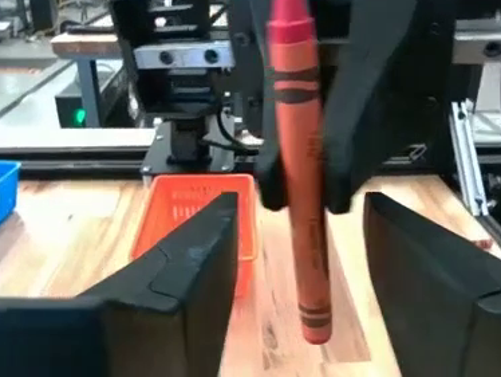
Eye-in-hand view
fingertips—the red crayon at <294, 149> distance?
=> 2.5 centimeters.
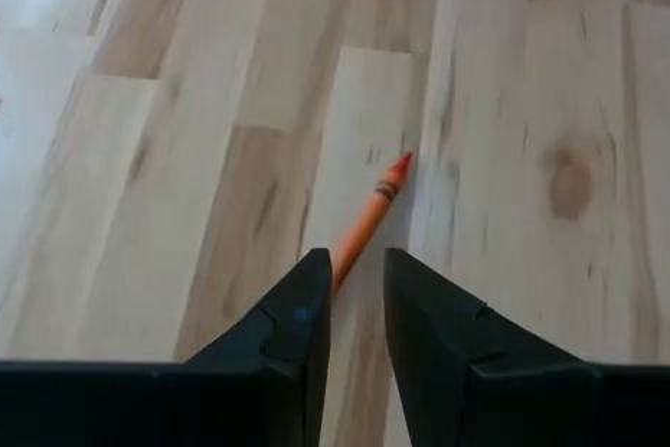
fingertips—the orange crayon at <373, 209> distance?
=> 9.0 centimeters.
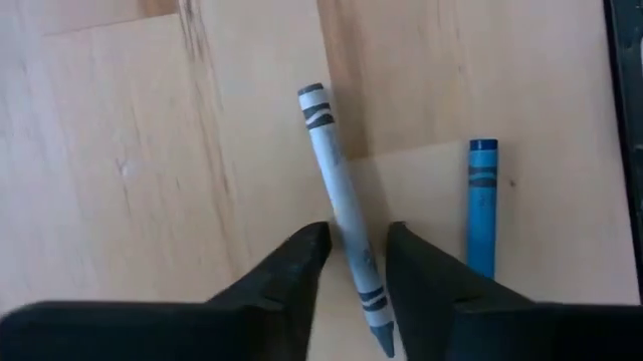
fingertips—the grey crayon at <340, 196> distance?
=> 3.2 centimeters.
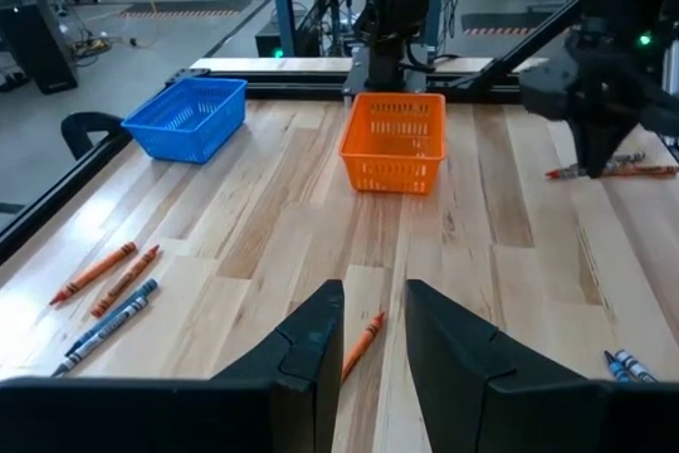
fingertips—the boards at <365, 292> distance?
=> 26.1 centimeters.
